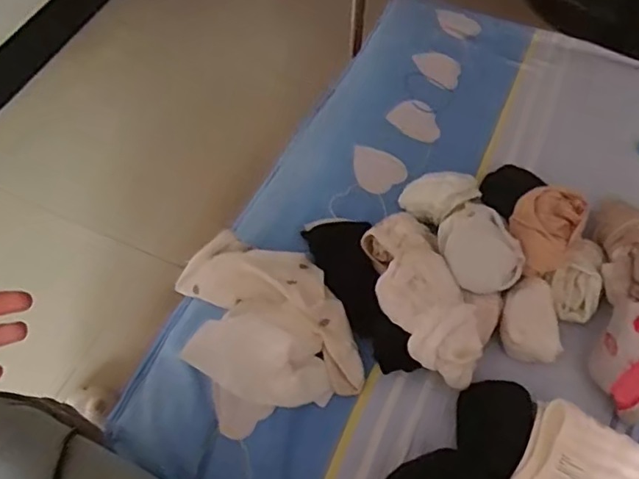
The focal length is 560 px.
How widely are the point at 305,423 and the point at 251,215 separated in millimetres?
222

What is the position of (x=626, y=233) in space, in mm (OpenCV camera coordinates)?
(293, -6, 537)

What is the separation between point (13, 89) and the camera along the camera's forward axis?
51.79 inches

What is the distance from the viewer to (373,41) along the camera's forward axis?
732 mm

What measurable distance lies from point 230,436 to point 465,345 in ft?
0.705

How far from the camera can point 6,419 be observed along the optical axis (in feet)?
1.624

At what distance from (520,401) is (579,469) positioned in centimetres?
6.8

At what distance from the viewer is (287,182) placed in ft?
1.979

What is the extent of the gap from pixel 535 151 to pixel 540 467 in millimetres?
358

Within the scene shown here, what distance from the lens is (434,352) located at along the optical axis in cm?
45.7

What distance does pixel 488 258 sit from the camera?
49.9 cm

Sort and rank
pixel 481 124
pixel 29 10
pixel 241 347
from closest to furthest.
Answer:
pixel 241 347 → pixel 481 124 → pixel 29 10

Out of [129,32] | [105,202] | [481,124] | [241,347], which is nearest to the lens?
[241,347]

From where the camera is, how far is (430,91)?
683mm

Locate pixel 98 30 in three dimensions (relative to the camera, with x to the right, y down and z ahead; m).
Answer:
(-0.519, -0.492, 1.329)

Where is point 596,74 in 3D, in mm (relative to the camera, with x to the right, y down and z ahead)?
(351, -209, 714)

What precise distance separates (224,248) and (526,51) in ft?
1.597

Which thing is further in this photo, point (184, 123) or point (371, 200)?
point (184, 123)

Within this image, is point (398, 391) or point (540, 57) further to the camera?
point (540, 57)

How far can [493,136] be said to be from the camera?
2.193ft

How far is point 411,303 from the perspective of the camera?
0.484 meters

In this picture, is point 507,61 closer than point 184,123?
Yes

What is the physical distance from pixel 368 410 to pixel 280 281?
0.140 meters
